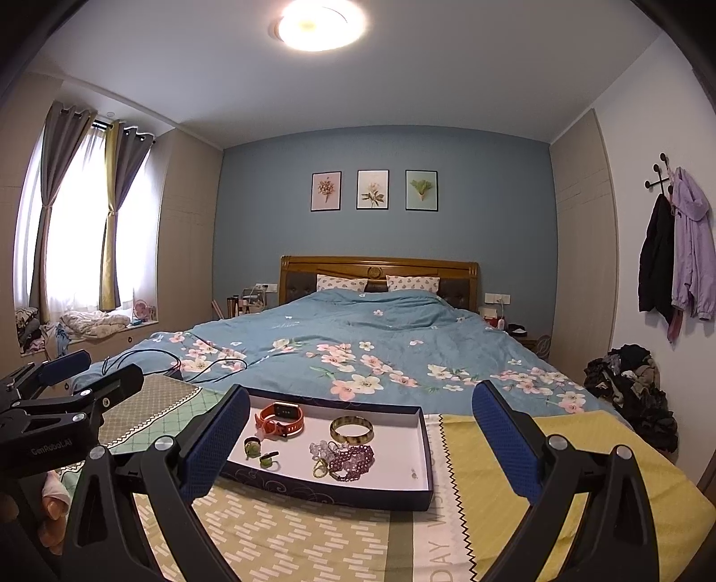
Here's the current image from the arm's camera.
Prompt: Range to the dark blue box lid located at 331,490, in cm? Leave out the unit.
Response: 22.4

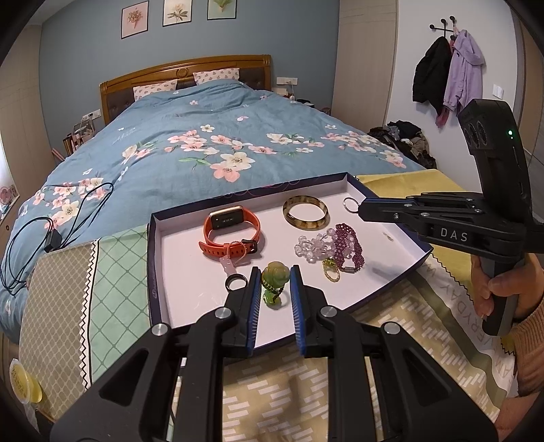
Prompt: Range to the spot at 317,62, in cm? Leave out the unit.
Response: 194.7

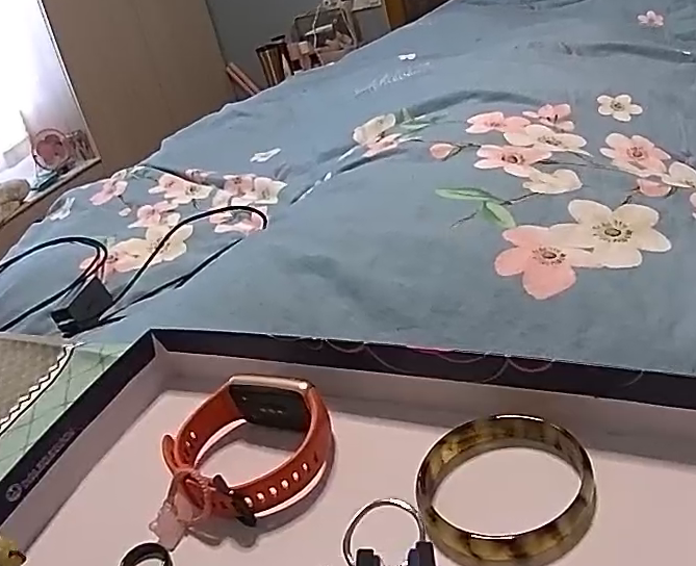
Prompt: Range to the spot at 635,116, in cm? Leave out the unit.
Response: 73.4

